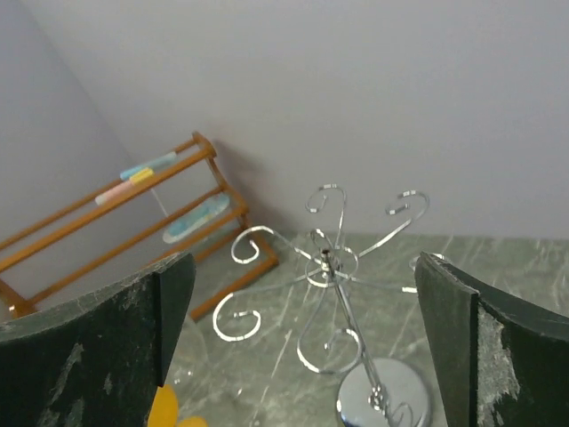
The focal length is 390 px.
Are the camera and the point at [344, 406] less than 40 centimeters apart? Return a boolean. False
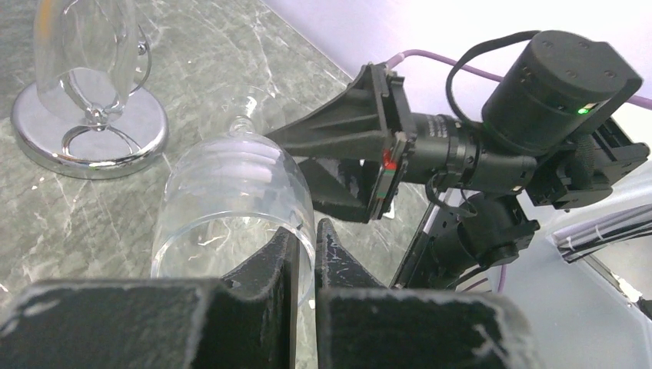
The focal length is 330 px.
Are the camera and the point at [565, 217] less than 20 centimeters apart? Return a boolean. False
